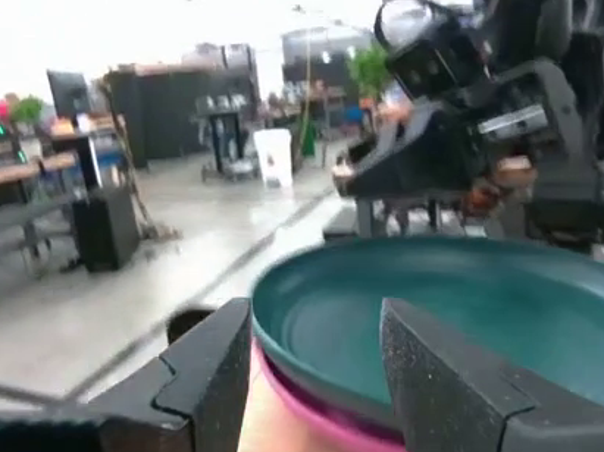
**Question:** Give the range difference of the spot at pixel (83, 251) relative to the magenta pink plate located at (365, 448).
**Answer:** 310 cm.

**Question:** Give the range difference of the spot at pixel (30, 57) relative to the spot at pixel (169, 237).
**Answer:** 93 cm.

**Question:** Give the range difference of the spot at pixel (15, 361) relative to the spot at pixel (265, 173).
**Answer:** -310 cm.

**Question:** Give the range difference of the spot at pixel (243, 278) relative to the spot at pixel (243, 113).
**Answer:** -266 cm.

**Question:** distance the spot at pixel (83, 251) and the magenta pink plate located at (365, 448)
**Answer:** 347 cm.

